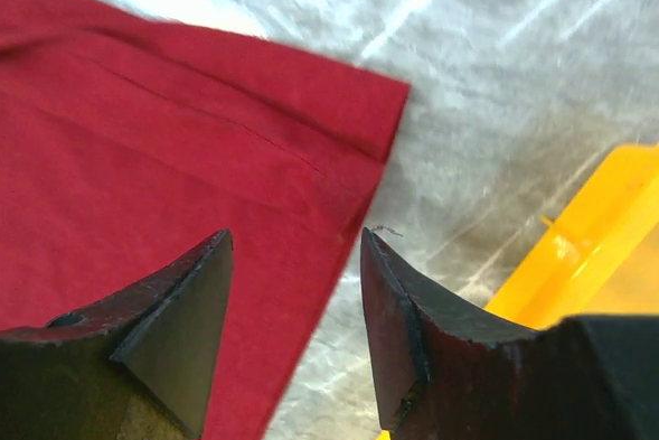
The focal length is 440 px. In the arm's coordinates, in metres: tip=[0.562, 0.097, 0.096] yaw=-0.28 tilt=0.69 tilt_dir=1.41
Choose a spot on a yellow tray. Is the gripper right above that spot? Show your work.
Yellow tray: pixel (593, 263)
Spot straight below the gripper: (310, 207)
Offset right in the image ≈ 0.105 m
Offset up in the image ≈ -0.011 m
Image right, in the arm's axes = (cos(yaw), sin(yaw)) = (cos(-0.28), sin(-0.28)) = (0.961, -0.276)
Image up, in the arm's axes = (-sin(yaw), cos(yaw)) = (0.276, 0.961)
Move = offset right · image right + offset up · image up = 0.105 · (0.961, -0.276) + (-0.011) · (0.276, 0.961) = (0.098, -0.040) m
Goal = tip + move = (0.562, 0.097) + (0.098, -0.040) = (0.660, 0.057) m
Length of the move = √(0.098² + (-0.040)²) = 0.106 m
Lined up (within 0.02 m)? 0.106 ≥ 0.02, so no
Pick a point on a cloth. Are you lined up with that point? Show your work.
Cloth: pixel (113, 137)
Spot straight below the gripper: (310, 207)
Offset right in the image ≈ -0.098 m
Offset up in the image ≈ 0.029 m
Image right, in the arm's axes = (cos(yaw), sin(yaw)) = (cos(-0.28), sin(-0.28)) = (0.961, -0.276)
Image up, in the arm's axes = (-sin(yaw), cos(yaw)) = (0.276, 0.961)
Move = offset right · image right + offset up · image up = -0.098 · (0.961, -0.276) + 0.029 · (0.276, 0.961) = (-0.086, 0.055) m
Goal = tip + move = (0.562, 0.097) + (-0.086, 0.055) = (0.476, 0.152) m
Length of the move = √((-0.086)² + 0.055²) = 0.102 m
Lined up (within 0.02 m)? 0.102 ≥ 0.02, so no
